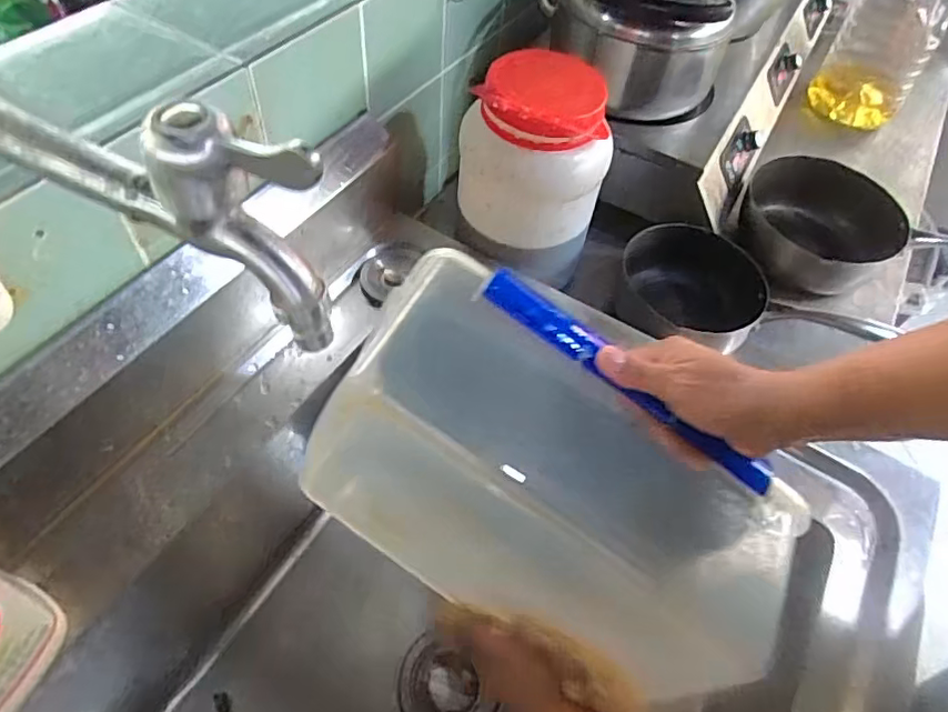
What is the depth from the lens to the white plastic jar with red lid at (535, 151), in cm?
71.1
